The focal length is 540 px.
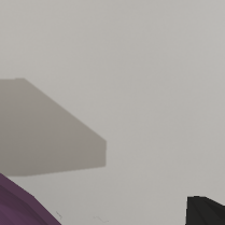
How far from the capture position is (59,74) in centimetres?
18.1

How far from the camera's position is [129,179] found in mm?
198

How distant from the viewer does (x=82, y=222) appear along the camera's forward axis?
0.200m

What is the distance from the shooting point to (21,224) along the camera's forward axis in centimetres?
17.7

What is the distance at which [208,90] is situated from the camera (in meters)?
0.192
